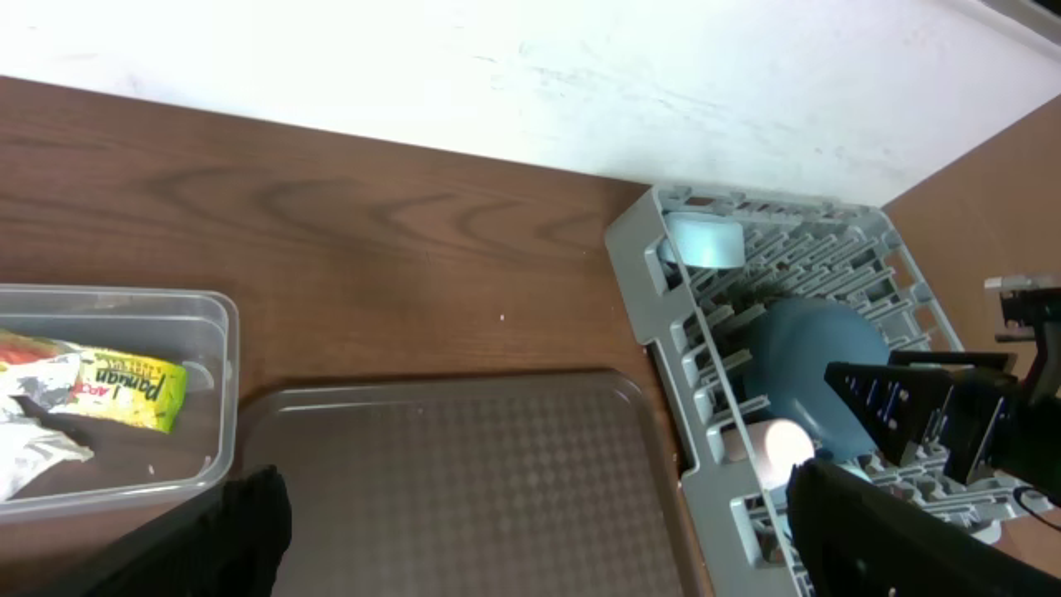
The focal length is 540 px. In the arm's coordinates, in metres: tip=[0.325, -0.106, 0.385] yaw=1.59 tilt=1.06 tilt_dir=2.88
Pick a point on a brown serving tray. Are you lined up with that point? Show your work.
Brown serving tray: pixel (481, 486)
Going straight down, the gripper lands at: (301, 584)
Error right in the picture ≈ 0.137 m
Error up in the picture ≈ 0.083 m
Picture right, in the arm's axes = (cos(yaw), sin(yaw)) = (cos(1.59), sin(1.59)) = (-0.019, 1.000)
Picture up, in the arm's axes = (-sin(yaw), cos(yaw)) = (-1.000, -0.019)
Move = error right × picture right + error up × picture up = 0.137 × (-0.019, 1.000) + 0.083 × (-1.000, -0.019) = (-0.086, 0.135) m
Goal = tip + move = (0.325, -0.106) + (-0.086, 0.135) = (0.239, 0.029) m
Length of the move = √((-0.086)² + 0.135²) = 0.160 m
Lined up (within 0.02 m)? 0.160 ≥ 0.02, so no
